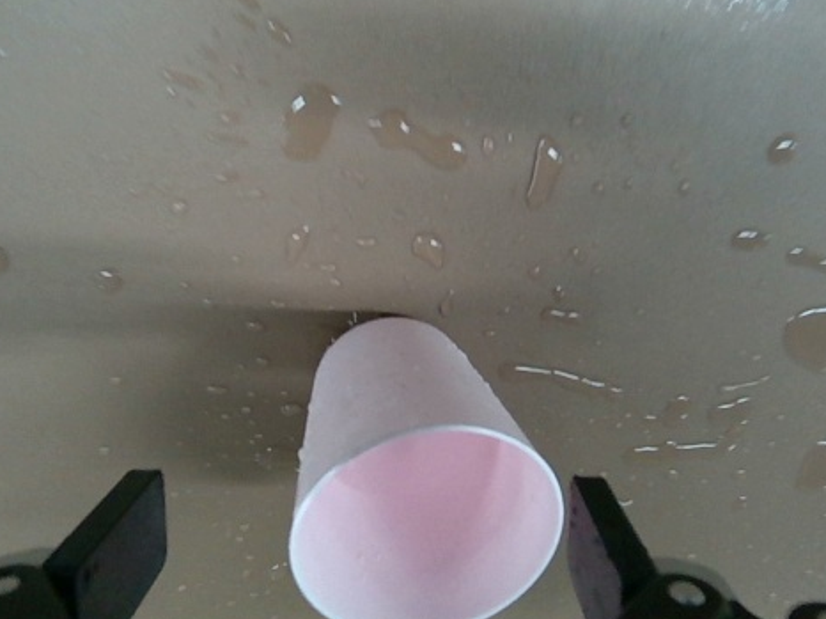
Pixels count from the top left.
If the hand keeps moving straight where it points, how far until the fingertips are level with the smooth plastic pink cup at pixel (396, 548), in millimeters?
around 54 mm
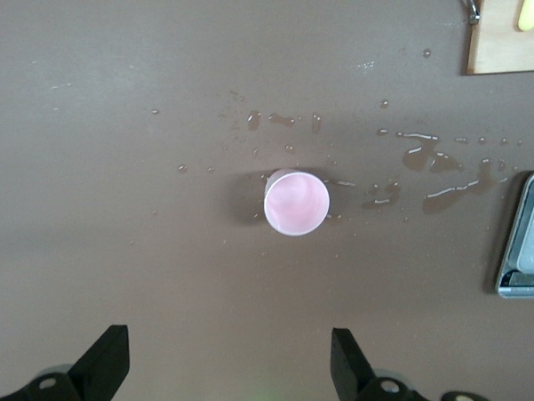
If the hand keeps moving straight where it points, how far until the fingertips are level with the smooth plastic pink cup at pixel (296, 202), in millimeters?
around 284 mm
